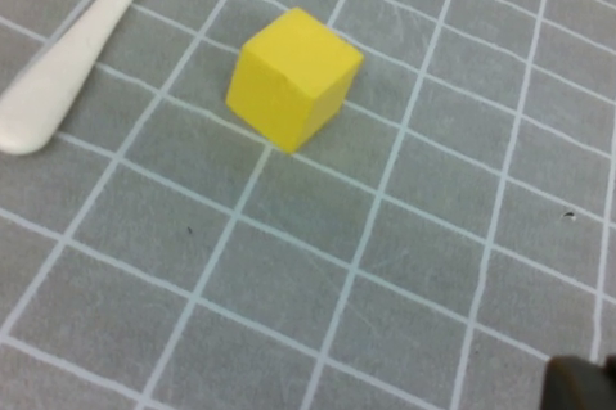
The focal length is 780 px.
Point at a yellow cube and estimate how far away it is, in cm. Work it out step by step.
Location: (295, 72)
Edges: (253, 128), (328, 28)
Apparent span = √((328 - 253)² + (128 - 28)²) = 125 px
Real span ≈ 4.9 cm
Distance from the camera = focal length · real span / apparent span = 780 · 4.9 / 125 = 30.6 cm
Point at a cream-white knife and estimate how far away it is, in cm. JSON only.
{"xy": [26, 117], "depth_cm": 27.9}
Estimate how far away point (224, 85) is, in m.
0.326
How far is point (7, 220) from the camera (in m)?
0.266
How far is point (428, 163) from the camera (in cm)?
33.2
